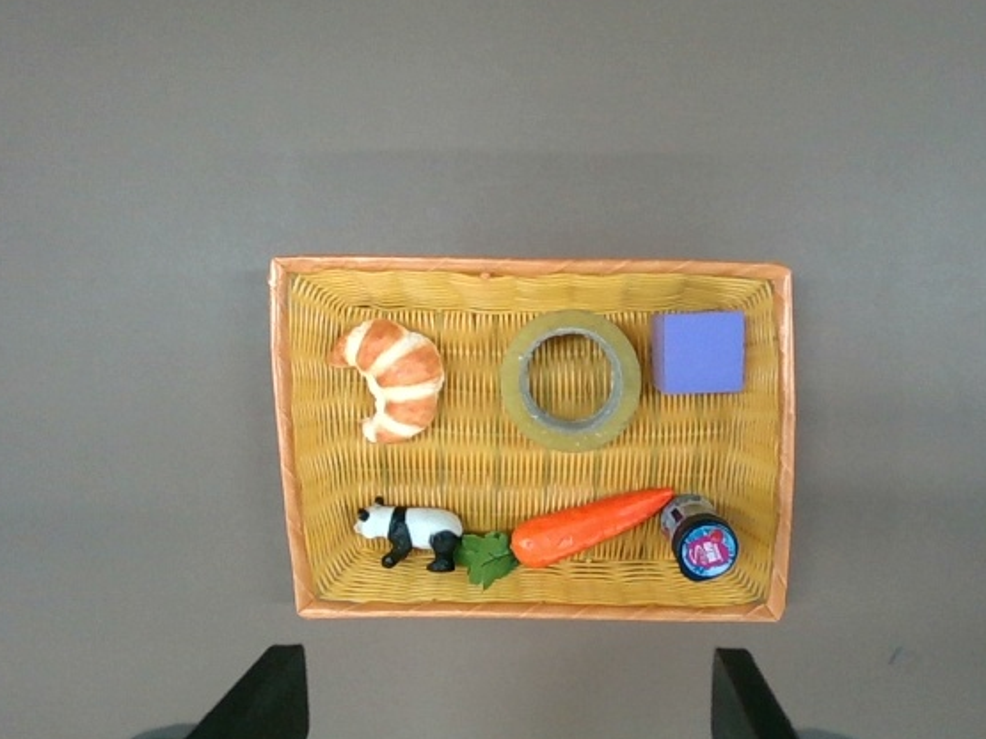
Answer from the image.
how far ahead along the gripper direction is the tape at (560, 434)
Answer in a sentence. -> That'd be 39.1 cm.
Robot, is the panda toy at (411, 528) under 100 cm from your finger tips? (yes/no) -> Yes
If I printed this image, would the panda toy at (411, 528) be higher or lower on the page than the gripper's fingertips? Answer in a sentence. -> In the image, the panda toy at (411, 528) appears higher than the gripper's fingertips.
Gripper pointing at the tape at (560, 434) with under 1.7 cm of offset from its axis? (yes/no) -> No
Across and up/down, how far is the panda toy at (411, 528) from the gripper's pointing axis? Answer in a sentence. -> Shift 10.8 cm to the left and 5.7 cm down.
